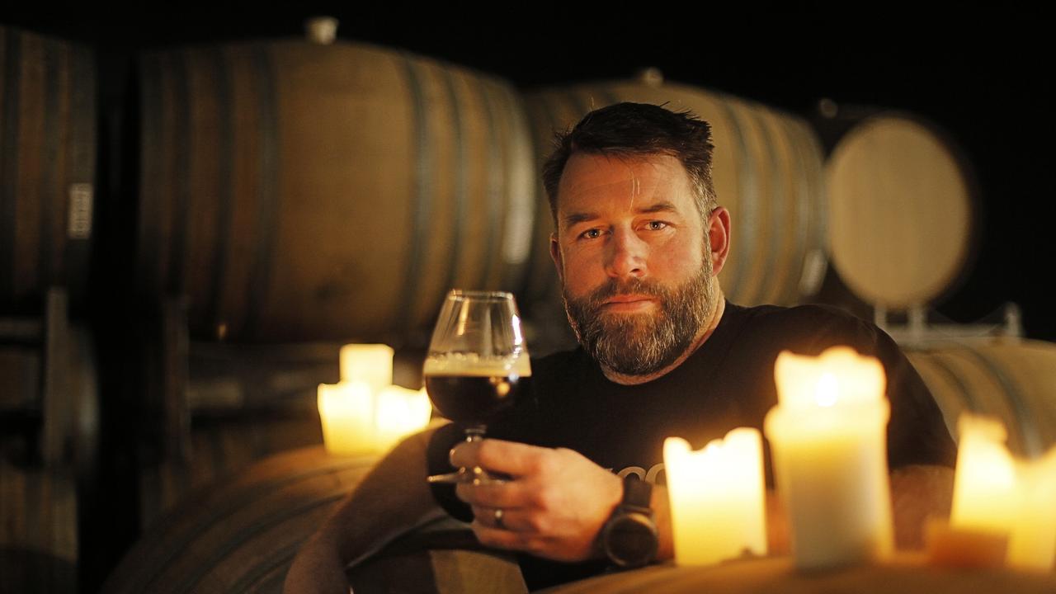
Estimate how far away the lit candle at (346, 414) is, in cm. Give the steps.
Endpoints: (346, 382), (346, 455)
Real span ≈ 14.9 cm
Apparent span = 455 - 382 = 73 px
Focal length ≈ 990 px
Depth = focal length × real span / apparent span = 990 × 14.9 / 73 = 202.1 cm
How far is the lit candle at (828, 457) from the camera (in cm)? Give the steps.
Endpoints: (827, 350), (833, 566)
Real span ≈ 14.4 cm
Apparent span = √((833 - 827)² + (566 - 350)²) = 216 px
Depth = focal length × real span / apparent span = 990 × 14.4 / 216 = 66.0 cm
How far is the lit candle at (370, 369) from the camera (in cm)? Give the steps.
Endpoints: (339, 365), (393, 365)
Real span ≈ 12.3 cm
Apparent span = 393 - 339 = 54 px
Depth = focal length × real span / apparent span = 990 × 12.3 / 54 = 225.5 cm
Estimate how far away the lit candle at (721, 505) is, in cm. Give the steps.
Endpoints: (728, 432), (728, 560)
Real span ≈ 11.2 cm
Apparent span = 560 - 432 = 128 px
Depth = focal length × real span / apparent span = 990 × 11.2 / 128 = 86.6 cm
